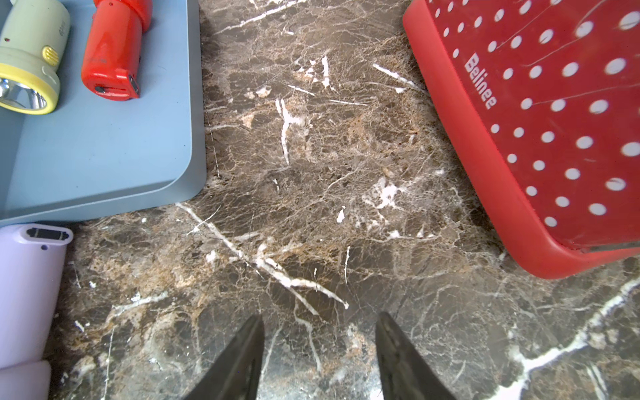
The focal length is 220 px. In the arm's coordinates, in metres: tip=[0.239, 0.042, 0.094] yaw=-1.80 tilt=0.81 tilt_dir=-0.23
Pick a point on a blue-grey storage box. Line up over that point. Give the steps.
Blue-grey storage box: pixel (105, 157)
Spot straight below the gripper: (320, 307)
Offset right in the picture ~ -0.200 m
Offset up in the picture ~ 0.120 m
Picture right, in the arm's axes = (cos(yaw), sin(yaw)) = (cos(-1.80), sin(-1.80)) = (-0.227, -0.974)
Picture up, in the arm's axes = (-sin(yaw), cos(yaw)) = (0.974, -0.227)
Move = offset right * picture right + offset up * picture up = -0.200 * (-0.227, -0.974) + 0.120 * (0.974, -0.227) = (0.162, 0.168) m
Target = tip + move = (0.239, 0.042) + (0.162, 0.168) = (0.401, 0.210) m
Length of the move = sqrt(0.162**2 + 0.168**2) = 0.233 m
Lined up already (within 0.02 m)? 0.233 >= 0.02, so no
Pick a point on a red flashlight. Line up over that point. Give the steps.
Red flashlight: pixel (121, 17)
Spot straight below the gripper: (320, 307)
Offset right in the picture ~ -0.193 m
Offset up in the picture ~ 0.241 m
Picture right, in the arm's axes = (cos(yaw), sin(yaw)) = (cos(-1.80), sin(-1.80)) = (-0.227, -0.974)
Picture up, in the arm's axes = (-sin(yaw), cos(yaw)) = (0.974, -0.227)
Move = offset right * picture right + offset up * picture up = -0.193 * (-0.227, -0.974) + 0.241 * (0.974, -0.227) = (0.279, 0.133) m
Target = tip + move = (0.239, 0.042) + (0.279, 0.133) = (0.518, 0.175) m
Length of the move = sqrt(0.279**2 + 0.133**2) = 0.309 m
Lined up already (within 0.02 m)? 0.309 >= 0.02, so no
